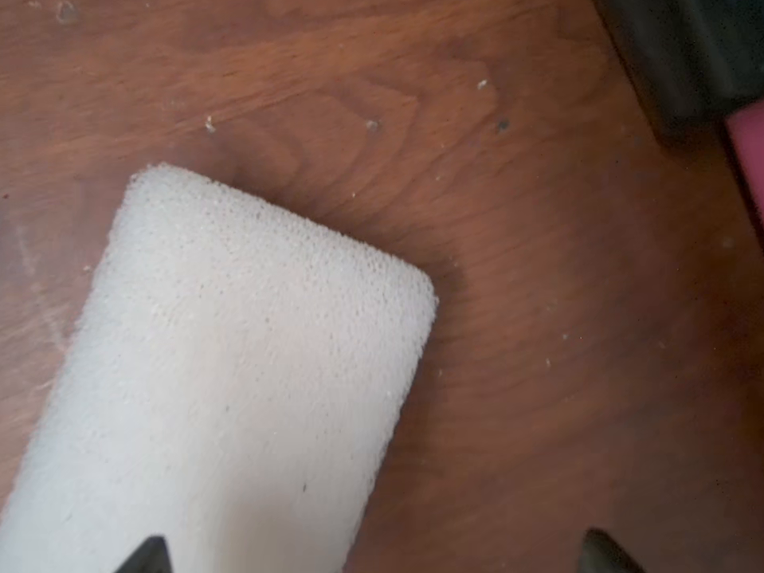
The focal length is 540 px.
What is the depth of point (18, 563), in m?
0.11
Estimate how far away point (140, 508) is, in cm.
10.8
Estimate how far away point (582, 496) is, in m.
0.14
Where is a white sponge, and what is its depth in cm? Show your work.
Position in the image: (237, 373)
Opposite edges: (35, 434), (346, 556)
Apparent span = √((346 - 35)² + (556 - 434)²) = 334 px
Real span ≈ 6.8 cm
Depth = focal length · real span / apparent span = 540 · 6.8 / 334 = 11.0 cm
